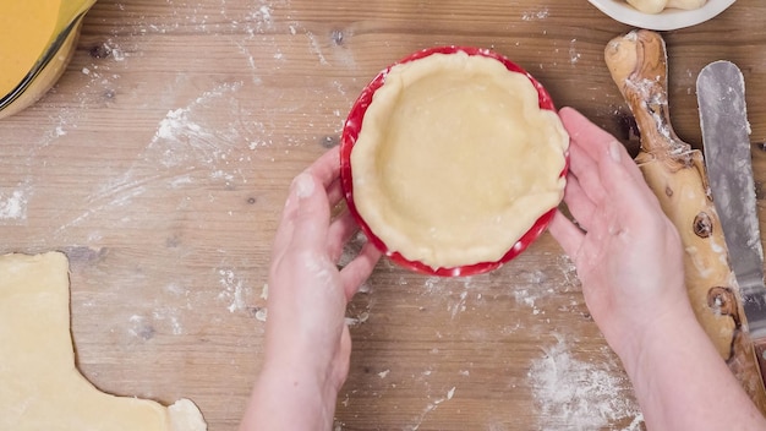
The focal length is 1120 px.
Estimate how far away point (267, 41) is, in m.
0.90
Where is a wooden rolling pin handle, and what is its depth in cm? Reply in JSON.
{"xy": [646, 91], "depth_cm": 87.2}
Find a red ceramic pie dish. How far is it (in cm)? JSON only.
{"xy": [348, 172], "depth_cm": 84.1}
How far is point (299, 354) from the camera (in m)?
0.79
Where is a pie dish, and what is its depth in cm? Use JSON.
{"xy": [453, 159], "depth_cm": 86.2}
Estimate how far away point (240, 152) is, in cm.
89.8
